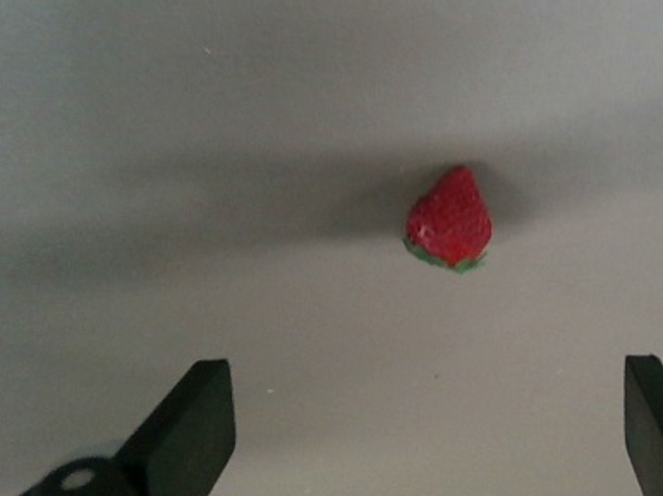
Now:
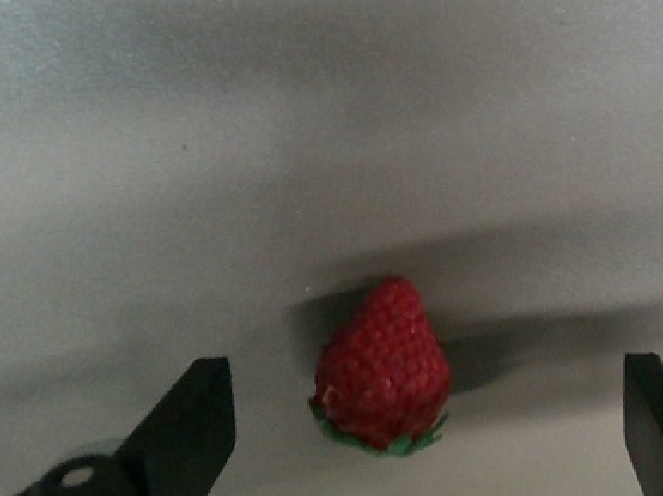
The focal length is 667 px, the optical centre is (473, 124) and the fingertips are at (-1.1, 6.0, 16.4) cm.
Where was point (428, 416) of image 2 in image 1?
[479, 251]
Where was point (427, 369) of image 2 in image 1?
[480, 224]
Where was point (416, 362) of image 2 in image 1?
[474, 219]
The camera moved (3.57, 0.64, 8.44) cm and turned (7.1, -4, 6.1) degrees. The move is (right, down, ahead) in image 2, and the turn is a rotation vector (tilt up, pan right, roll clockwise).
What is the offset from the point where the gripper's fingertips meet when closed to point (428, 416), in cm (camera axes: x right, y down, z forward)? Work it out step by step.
Match in image 1: (479, 251)
Lens distortion: small
Without the rotation = (479, 251) rotated by (-7.1, 4, -6.1) degrees = (545, 336)
Disparity in x = 545 - 428 = 117 px
Pixels from centre = 545 - 473 = 72 px
Depth = (focal length · move right - pixels from centre · move ahead) / disparity = (667 · 3.57 - 72 · 8.44) / 117 = (2381.19 - 607.68) / 117 = 1773.51 / 117 = 15.2 cm
Right of the camera = (x - centre x) · depth / focal length = (428 - 473) · 15.2 / 667 = -1.0 cm
Down from the camera = (y - centre y) · depth / focal length = (416 - 124) · 15.2 / 667 = 6.7 cm
Offset = (right, down, depth) - fingertips = (-1.0, 6.7, 15.2) - (-1.1, 6.0, 16.4) = (0.1, 0.7, -1.2) cm
Would the fingertips close on that exact spot? yes
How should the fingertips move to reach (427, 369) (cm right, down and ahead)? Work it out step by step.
Match in image 1: (480, 224)
Lens distortion: small
Without the rotation = (480, 224) rotated by (-7.1, 4, -6.1) degrees = (543, 307)
Disparity in x = 543 - 427 = 116 px
Pixels from centre = 543 - 473 = 70 px
Depth = (focal length · move right - pixels from centre · move ahead) / disparity = (667 · 3.57 - 70 · 8.44) / 116 = (2381.19 - 590.8) / 116 = 1790.39 / 116 = 15.4 cm
Right of the camera = (x - centre x) · depth / focal length = (427 - 473) · 15.4 / 667 = -1.1 cm
Down from the camera = (y - centre y) · depth / focal length = (369 - 124) · 15.4 / 667 = 5.7 cm
Offset = (right, down, depth) - fingertips = (-1.1, 5.7, 15.4) - (-1.1, 6.0, 16.4) = (0.0, -0.3, -1.0) cm
Would the fingertips close on that exact spot? yes
